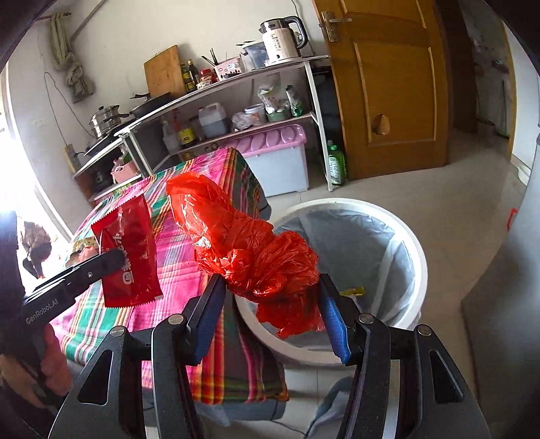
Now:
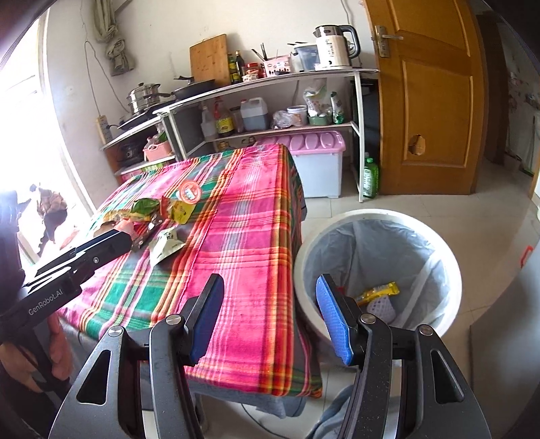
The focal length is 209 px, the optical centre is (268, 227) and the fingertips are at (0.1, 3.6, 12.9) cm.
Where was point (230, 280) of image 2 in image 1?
[168, 294]
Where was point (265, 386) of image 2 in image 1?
[195, 394]
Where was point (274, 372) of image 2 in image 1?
[202, 381]
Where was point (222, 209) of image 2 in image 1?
[168, 225]
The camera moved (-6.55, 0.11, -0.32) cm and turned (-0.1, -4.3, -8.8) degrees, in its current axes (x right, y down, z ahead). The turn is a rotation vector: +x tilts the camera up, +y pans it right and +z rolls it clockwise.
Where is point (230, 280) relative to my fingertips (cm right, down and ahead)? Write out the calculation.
Same point in image 1: (168, 294)
Lens distortion: too large to triangulate
Estimated depth ≈ 21.7 cm
Right of the camera ≈ -4.2 cm
Down from the camera ≈ 5.7 cm
Offset = (right, down, depth) - fingertips = (-4.2, 5.7, 21.7) - (0.1, 3.6, 12.9) = (-4.3, 2.1, 8.8) cm
Between the fingers? no
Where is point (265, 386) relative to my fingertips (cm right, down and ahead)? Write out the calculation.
Same point in image 1: (195, 394)
Lens distortion: too large to triangulate
Estimated depth ≈ 12.5 cm
Right of the camera ≈ -0.2 cm
Down from the camera ≈ 12.1 cm
Offset = (right, down, depth) - fingertips = (-0.2, 12.1, 12.5) - (0.1, 3.6, 12.9) = (-0.3, 8.5, -0.4) cm
Between the fingers? no
